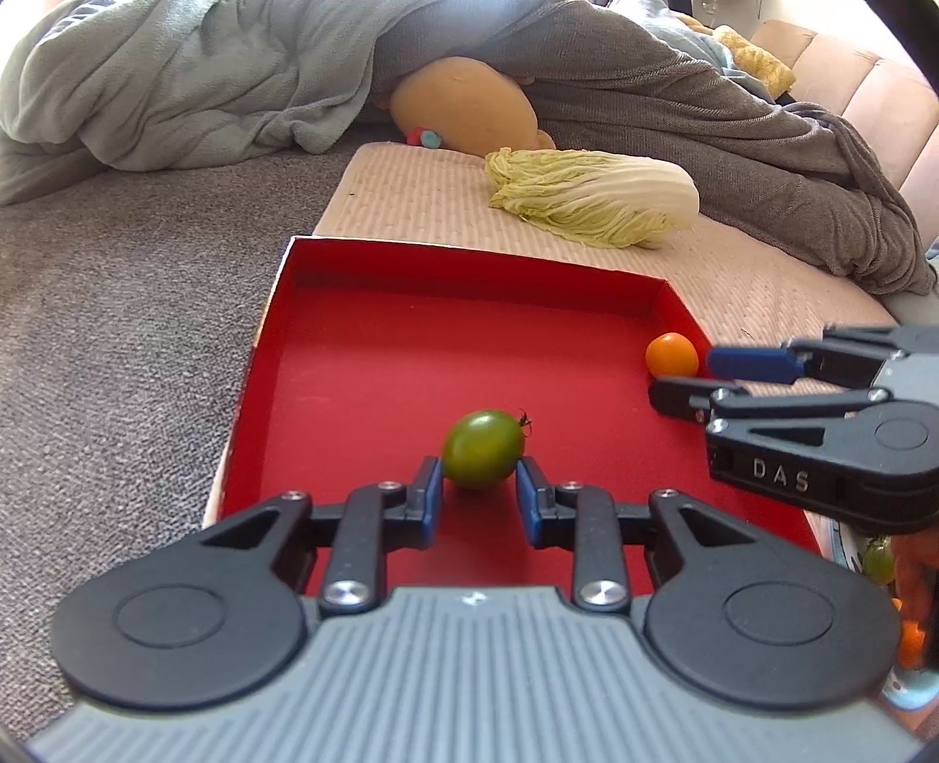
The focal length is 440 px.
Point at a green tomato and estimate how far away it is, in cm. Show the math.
Position in the image: (482, 449)
Endpoints: (443, 445), (523, 453)
Apparent span = √((523 − 443)² + (453 − 445)²) = 80 px
Physical span ≈ 2.8 cm
Distance from the camera = focal length × physical span ÷ apparent span = 440 × 2.8 ÷ 80 = 15.4 cm
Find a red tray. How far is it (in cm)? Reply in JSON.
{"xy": [375, 375], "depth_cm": 20.3}
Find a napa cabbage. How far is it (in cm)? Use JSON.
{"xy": [593, 196], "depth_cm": 34.3}
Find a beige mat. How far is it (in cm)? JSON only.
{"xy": [423, 194], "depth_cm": 35.0}
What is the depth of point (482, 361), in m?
0.226
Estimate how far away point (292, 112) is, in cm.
36.5
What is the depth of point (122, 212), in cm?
27.6
